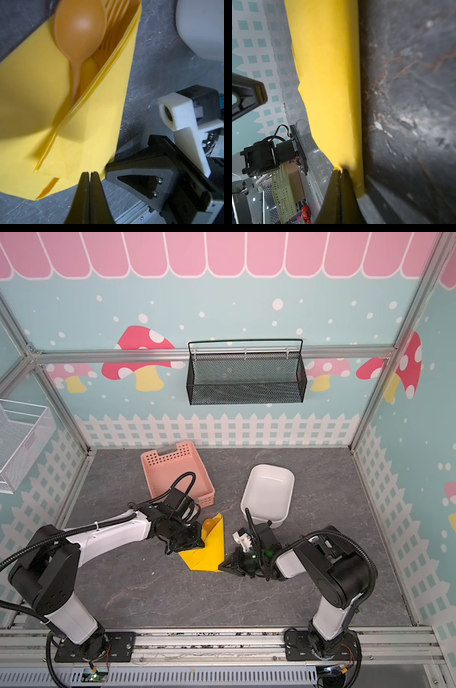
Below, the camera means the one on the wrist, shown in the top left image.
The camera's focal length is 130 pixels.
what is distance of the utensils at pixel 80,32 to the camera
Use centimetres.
8.8 cm
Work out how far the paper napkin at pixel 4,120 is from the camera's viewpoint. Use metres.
0.082 m
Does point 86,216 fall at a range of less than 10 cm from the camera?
yes
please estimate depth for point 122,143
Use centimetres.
19.4 cm
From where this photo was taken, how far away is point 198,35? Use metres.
0.147 m
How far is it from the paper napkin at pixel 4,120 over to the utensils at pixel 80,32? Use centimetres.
8.4 cm
